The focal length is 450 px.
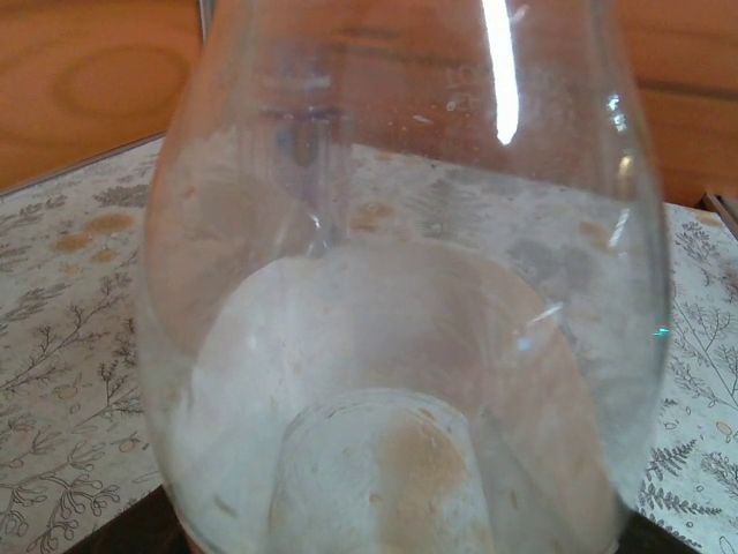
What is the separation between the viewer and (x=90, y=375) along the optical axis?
0.258 metres

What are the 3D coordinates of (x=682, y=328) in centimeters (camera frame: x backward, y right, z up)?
(-34.6, 24.2, -4.0)

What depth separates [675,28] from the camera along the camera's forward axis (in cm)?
51.6

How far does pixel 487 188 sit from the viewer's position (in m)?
0.294

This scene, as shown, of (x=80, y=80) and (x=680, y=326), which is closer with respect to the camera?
(x=680, y=326)

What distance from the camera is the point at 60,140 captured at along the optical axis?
1.714 ft

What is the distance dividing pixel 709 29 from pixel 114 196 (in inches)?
26.63

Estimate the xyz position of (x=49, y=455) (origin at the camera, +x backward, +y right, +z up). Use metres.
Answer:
(-0.215, -0.155, -0.087)

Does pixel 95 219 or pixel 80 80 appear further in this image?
pixel 80 80

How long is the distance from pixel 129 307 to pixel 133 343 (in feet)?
0.128

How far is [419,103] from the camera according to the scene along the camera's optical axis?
292 millimetres

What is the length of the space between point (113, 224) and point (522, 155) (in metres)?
0.354

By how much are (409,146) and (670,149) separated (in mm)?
474

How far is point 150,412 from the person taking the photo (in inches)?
9.20

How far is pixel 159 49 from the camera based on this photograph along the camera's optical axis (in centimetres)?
62.1

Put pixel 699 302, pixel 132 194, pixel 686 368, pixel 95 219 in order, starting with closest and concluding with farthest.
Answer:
pixel 686 368, pixel 699 302, pixel 95 219, pixel 132 194

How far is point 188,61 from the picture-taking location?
0.678m
